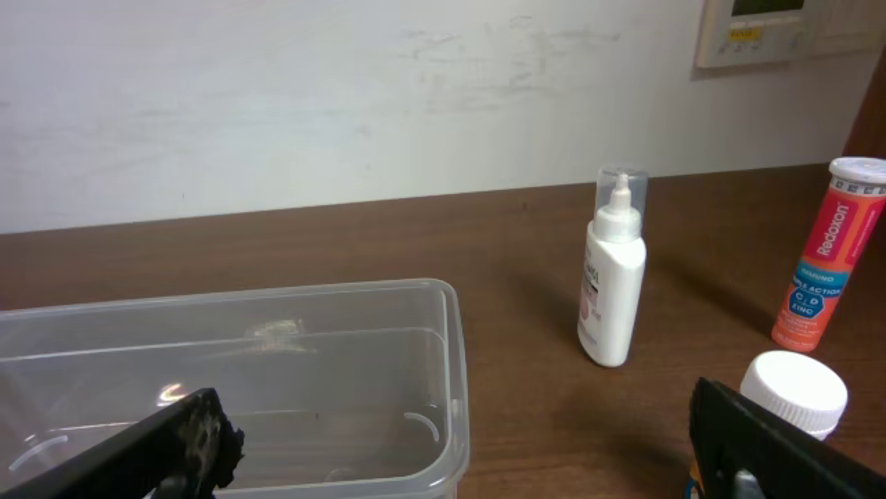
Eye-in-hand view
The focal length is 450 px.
**Question:** Someone directly in front of the camera, looking back at it, wants to face the white cap @ 789,381. Should they turn right or left?
**Answer:** left

**Question:** Scanning the photo from top to bottom, which of the white pump bottle @ 616,247 or the white cap @ 789,381 would you reach last?
**Answer:** the white cap

**Question:** Imagine a barrier running down the left edge of the frame. Which would be nearer to it sideways, the white cap @ 789,381 or the white pump bottle @ 616,247?
**Answer:** the white pump bottle

**Question:** From the camera's view, if the gripper moved a little rightward, would the space between it and the white pump bottle @ 616,247 get smaller or larger?
**Answer:** smaller

**Question:** If the picture were mirrored top-to-bottom, would the white pump bottle @ 616,247 then sit nearer the bottom edge than the white cap @ 789,381?
**Answer:** yes

**Question:** In a depth map coloured red for near and blue for far, would the white pump bottle @ 616,247 be redder than the white cap @ 789,381?
**Answer:** no

